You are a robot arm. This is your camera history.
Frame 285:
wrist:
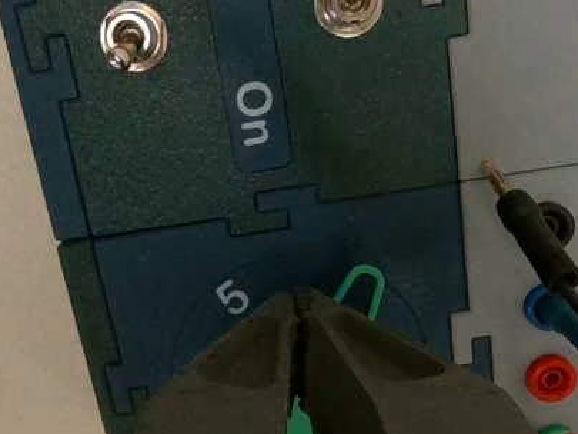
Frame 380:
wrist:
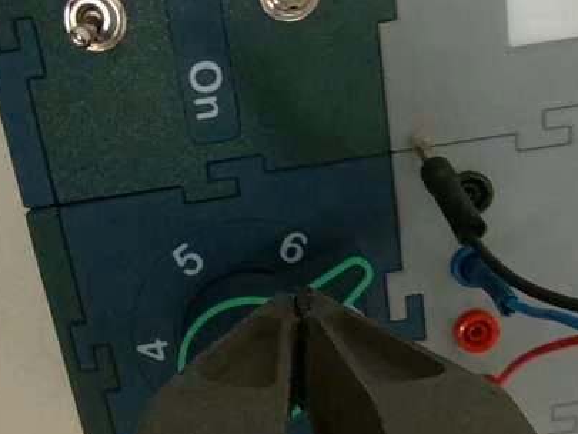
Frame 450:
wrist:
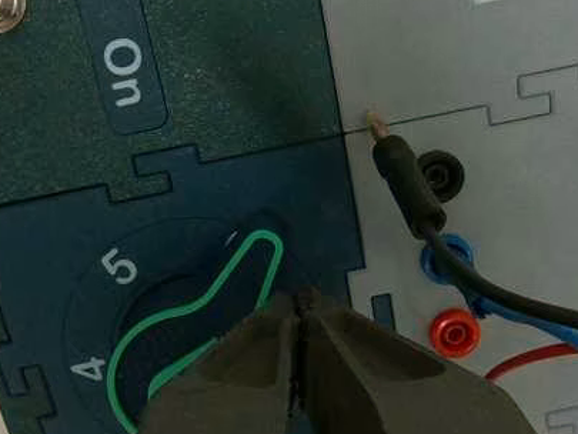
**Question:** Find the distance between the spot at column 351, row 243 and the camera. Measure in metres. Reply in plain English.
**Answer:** I'd estimate 0.165m.

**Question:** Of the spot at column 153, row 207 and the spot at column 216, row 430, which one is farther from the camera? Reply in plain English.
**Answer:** I'd go with the spot at column 153, row 207.

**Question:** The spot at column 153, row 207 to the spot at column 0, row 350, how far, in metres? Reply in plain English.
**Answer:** It comes to 0.060m.

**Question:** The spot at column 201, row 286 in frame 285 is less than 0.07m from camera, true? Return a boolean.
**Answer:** false

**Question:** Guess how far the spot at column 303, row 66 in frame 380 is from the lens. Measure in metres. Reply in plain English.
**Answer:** Estimated at 0.171m.

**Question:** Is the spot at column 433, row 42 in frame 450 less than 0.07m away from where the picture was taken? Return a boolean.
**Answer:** false

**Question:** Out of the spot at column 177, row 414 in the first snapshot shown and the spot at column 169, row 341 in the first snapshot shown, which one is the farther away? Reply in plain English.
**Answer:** The spot at column 169, row 341 in the first snapshot shown is deeper.

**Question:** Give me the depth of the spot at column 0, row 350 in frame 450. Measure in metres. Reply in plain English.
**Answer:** About 0.165m from the camera.

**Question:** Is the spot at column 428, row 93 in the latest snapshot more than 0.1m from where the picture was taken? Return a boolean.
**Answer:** true

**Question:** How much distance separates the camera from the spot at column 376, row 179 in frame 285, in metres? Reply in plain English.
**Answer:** It's roughly 0.162m from the lens.

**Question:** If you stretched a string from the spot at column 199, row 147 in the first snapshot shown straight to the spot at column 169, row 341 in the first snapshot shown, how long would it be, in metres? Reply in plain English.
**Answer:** Around 0.057m.

